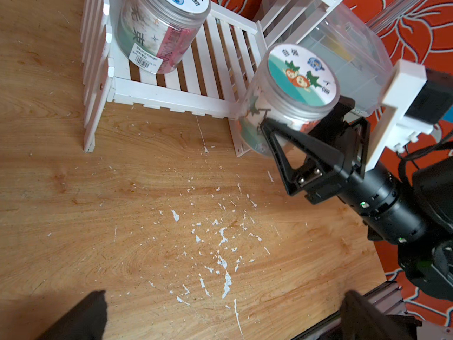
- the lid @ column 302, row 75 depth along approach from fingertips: 8.2 inches
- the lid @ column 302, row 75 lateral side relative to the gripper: right
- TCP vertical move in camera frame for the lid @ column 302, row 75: up
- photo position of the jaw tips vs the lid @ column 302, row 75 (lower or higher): lower
